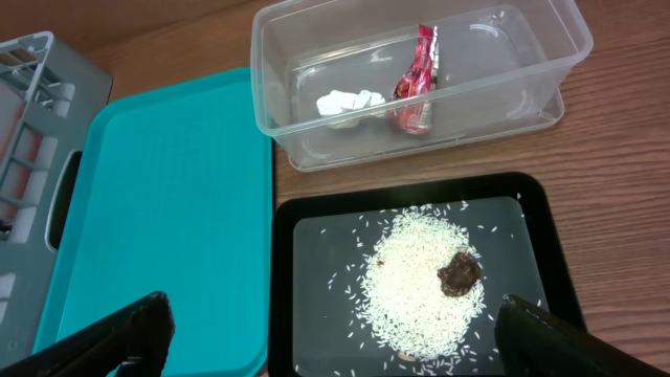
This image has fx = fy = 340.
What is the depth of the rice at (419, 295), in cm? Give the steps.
True size ~ 13.9 cm
Opposite edges: (393, 349), (455, 226)
Size in the image = sqrt((455 - 393)**2 + (349 - 226)**2) = 138 px
Depth = focal length * true size / size in the image = 340 * 13.9 / 138 = 34.2 cm
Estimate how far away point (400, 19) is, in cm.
45.0
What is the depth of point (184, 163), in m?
0.48
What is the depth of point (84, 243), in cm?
46.2
